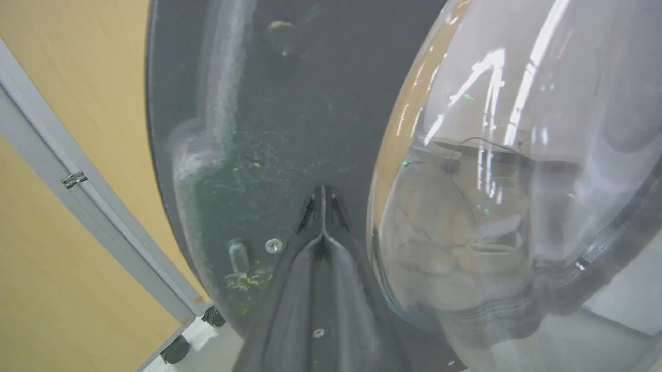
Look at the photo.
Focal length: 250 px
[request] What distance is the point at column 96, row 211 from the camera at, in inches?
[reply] I'd say 20.1 in.
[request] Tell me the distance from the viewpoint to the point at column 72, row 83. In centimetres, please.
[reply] 42.7 cm.
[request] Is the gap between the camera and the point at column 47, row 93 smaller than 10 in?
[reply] No
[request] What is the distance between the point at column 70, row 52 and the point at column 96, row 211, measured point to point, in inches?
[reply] approx 12.0 in
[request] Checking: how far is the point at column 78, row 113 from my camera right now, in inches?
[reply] It's roughly 17.6 in from the lens.
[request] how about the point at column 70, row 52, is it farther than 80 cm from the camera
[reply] No
